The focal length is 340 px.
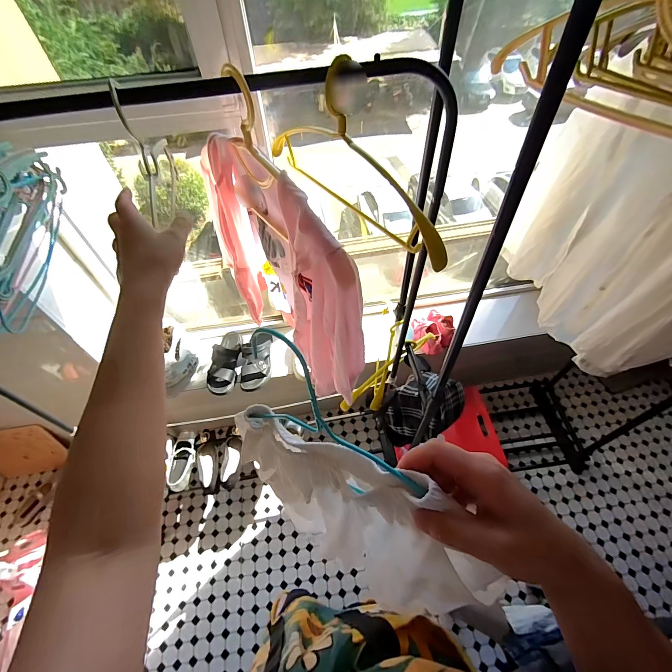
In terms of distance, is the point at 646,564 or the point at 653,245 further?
the point at 646,564

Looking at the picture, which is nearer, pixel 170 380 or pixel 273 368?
pixel 170 380

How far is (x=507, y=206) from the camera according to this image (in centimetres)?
38.0

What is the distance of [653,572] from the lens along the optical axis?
1.200 meters

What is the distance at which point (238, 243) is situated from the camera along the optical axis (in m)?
0.637

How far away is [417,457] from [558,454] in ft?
5.067

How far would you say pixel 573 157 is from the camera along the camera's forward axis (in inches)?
31.34

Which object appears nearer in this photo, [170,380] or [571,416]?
[170,380]

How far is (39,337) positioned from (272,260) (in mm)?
1077

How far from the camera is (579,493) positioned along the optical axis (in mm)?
1348

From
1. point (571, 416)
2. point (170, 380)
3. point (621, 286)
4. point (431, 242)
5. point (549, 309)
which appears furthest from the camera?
point (571, 416)

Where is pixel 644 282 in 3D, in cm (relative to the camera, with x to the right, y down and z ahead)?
(61.0, -10.6, 66.5)

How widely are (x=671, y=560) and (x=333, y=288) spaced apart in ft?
5.540

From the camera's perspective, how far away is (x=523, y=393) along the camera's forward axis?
1619mm

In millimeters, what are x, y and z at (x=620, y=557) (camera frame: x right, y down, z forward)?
(1033, 804, 1223)

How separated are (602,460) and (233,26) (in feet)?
6.225

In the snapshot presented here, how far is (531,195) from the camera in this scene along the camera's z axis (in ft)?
3.051

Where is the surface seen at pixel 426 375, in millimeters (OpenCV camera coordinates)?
(263, 114, 981)

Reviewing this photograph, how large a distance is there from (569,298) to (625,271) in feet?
0.591

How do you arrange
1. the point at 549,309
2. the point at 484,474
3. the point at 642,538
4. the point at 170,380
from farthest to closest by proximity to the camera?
the point at 642,538, the point at 170,380, the point at 549,309, the point at 484,474

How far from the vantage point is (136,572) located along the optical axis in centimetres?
24.2

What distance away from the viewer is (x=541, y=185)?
0.895m

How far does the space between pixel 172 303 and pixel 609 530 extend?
2.044m
